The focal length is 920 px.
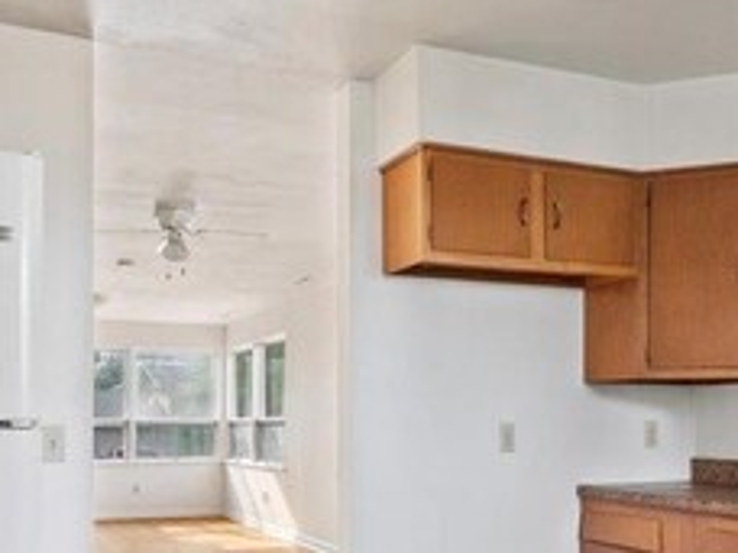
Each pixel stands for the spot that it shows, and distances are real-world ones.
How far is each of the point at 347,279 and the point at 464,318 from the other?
1.58ft

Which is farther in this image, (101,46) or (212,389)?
(212,389)

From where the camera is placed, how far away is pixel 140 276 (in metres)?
7.58

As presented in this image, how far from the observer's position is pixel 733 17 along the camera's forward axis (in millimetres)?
3065

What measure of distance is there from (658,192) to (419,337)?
1.04m

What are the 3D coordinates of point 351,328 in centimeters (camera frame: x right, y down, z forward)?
(-7, 20, 329)

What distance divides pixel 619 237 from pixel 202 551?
527cm

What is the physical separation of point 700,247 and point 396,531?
1.51 m

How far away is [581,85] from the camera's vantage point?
3.53 meters

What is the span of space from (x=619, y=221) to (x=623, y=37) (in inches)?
25.6

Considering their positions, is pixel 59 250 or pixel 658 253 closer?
pixel 59 250

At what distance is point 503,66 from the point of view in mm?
3400

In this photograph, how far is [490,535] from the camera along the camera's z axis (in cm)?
337

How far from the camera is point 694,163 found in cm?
352

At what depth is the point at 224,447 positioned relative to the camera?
10.3 meters

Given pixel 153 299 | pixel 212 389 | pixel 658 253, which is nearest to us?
pixel 658 253

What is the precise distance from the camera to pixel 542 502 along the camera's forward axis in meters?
3.48

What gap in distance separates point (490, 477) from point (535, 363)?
482 millimetres

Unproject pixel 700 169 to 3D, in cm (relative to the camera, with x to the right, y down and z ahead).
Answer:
(120, -36, 351)

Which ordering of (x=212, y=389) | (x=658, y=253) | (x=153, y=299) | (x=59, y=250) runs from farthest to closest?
1. (x=212, y=389)
2. (x=153, y=299)
3. (x=658, y=253)
4. (x=59, y=250)

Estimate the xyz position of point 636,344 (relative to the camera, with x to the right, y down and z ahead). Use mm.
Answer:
(988, 273, 3460)

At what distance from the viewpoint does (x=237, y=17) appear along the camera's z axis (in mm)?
2982
